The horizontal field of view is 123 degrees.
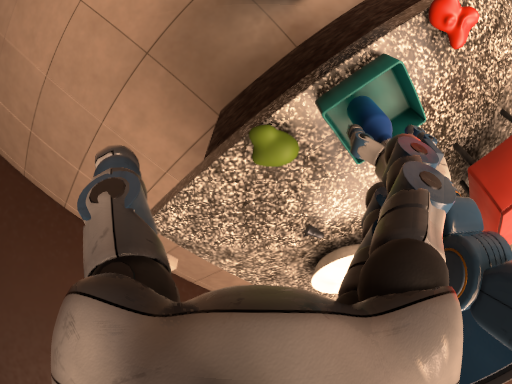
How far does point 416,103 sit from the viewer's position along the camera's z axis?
329 mm

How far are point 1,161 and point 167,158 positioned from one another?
203.4 cm

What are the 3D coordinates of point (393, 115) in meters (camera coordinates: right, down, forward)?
(0.265, -0.147, 0.393)

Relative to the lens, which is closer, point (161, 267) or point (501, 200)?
point (161, 267)

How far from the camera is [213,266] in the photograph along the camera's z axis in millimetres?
2529

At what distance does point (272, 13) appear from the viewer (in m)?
0.97

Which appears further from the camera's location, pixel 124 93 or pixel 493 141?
pixel 124 93

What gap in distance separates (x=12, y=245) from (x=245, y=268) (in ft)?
7.36

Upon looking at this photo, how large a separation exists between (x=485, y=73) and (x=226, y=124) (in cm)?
94.0

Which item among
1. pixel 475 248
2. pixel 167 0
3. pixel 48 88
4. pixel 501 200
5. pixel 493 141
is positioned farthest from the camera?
pixel 48 88

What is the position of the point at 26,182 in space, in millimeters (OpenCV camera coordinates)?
(-2369, -98, 1663)

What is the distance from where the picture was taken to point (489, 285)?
103mm

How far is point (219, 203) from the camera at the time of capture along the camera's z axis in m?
0.56

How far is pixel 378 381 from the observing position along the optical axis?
0.03 m

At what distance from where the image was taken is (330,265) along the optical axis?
738 mm

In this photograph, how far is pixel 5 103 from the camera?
112.7 cm

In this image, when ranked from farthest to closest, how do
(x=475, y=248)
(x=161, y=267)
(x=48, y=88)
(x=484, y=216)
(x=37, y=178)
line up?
(x=37, y=178), (x=48, y=88), (x=484, y=216), (x=475, y=248), (x=161, y=267)

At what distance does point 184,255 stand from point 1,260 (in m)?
1.91

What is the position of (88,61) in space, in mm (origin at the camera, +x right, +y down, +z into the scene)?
(-1031, -803, 1066)

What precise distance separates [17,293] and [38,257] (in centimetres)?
42.0

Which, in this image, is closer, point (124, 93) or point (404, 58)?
point (404, 58)

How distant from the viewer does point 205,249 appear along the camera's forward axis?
694 millimetres

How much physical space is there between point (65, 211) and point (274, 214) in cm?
245.6
